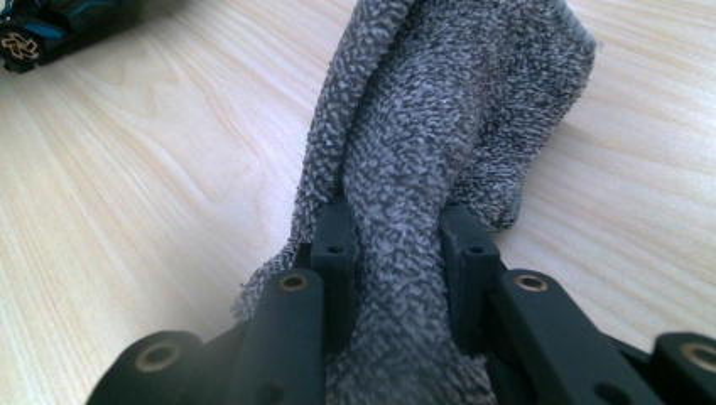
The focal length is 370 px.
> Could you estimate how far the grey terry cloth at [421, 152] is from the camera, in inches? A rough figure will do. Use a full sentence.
Looking through the camera, the grey terry cloth at [421, 152] is about 3 inches away.
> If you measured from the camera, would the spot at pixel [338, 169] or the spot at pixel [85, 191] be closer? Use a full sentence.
The nearer to the camera, of the spot at pixel [338, 169] and the spot at pixel [85, 191], is the spot at pixel [338, 169].
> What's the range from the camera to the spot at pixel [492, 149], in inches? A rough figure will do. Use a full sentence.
Seen from the camera, the spot at pixel [492, 149] lies at a depth of 4 inches.
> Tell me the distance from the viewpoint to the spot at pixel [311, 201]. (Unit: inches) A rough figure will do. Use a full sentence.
The z-distance from the camera to the spot at pixel [311, 201] is 4 inches.
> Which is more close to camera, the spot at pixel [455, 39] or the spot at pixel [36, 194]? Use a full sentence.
Comparing the spot at pixel [455, 39] and the spot at pixel [36, 194], the smaller distance from the camera belongs to the spot at pixel [455, 39].
